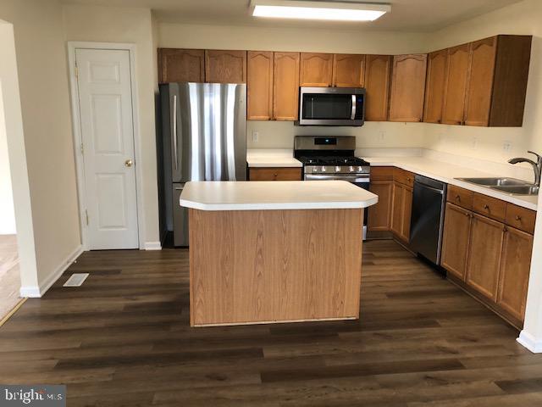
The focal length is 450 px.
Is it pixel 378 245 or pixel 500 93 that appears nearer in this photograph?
pixel 500 93

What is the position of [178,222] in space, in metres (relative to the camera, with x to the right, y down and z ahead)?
(-0.97, 0.20, 4.73)

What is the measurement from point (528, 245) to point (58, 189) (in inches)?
146

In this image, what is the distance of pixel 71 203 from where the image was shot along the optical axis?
4.36 metres

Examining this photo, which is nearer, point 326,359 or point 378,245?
point 326,359

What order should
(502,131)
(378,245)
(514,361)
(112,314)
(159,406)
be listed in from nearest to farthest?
(159,406) → (514,361) → (112,314) → (502,131) → (378,245)

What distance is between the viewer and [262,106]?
5043 mm

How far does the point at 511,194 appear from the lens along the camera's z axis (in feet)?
10.3

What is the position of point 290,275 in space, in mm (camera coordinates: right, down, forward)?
(134, 483, 3049)

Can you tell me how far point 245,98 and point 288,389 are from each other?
3.02 meters

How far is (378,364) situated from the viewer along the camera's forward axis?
265 centimetres

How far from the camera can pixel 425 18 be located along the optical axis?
4.50 metres

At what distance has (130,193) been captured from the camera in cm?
465

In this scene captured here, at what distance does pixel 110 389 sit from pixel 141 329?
2.17 ft

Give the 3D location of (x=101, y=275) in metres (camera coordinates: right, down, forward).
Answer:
(-1.50, 0.63, 3.99)

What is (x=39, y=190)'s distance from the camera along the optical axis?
11.7 feet

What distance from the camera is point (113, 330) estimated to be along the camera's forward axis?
3004mm

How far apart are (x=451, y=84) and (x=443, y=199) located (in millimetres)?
1239

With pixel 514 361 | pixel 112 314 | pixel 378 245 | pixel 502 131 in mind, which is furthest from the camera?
pixel 378 245

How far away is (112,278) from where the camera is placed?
12.8 feet

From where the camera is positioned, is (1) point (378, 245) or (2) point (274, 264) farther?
(1) point (378, 245)

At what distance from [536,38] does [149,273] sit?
12.6ft

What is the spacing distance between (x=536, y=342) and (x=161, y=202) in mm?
3673
